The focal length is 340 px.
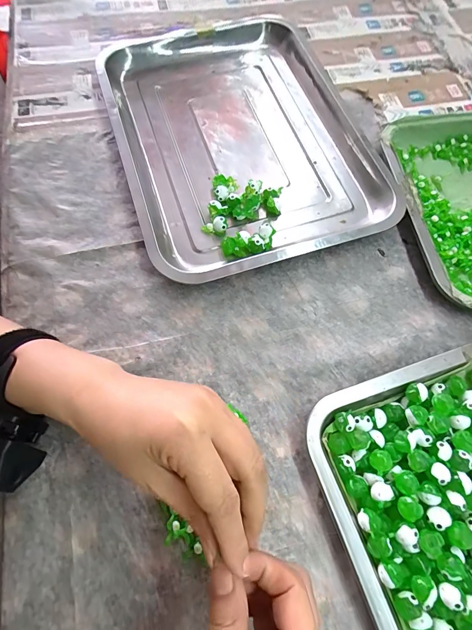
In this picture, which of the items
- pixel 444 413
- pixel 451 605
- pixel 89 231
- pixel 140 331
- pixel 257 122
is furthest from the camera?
pixel 257 122

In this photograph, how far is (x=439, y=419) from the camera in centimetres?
25.6

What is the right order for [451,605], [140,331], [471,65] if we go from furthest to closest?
[471,65] → [140,331] → [451,605]

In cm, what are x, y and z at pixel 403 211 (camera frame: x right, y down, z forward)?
(16.6, -10.2, 33.4)

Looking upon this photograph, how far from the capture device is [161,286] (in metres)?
0.322

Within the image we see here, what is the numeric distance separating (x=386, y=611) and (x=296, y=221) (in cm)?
32.1

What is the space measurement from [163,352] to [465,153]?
16.13 inches

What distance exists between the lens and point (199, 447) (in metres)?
0.166

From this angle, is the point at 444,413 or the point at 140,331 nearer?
the point at 444,413

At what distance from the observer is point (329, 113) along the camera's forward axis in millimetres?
395

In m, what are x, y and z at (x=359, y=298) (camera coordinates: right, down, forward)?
(0.118, -0.015, 0.323)

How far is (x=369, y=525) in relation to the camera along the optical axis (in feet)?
0.774

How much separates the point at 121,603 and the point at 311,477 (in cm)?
15.6

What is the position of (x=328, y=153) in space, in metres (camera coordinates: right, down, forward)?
(0.105, -0.183, 0.383)

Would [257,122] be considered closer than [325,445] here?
No

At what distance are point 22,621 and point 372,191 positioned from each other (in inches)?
18.28

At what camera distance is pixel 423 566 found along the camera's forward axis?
232 mm

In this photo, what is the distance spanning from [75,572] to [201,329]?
198mm

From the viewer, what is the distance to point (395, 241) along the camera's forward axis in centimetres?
35.2

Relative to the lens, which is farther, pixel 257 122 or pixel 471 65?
pixel 471 65

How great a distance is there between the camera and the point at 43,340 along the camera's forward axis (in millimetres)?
244

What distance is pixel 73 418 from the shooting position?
0.201 meters

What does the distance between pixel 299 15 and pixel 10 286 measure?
0.539 metres
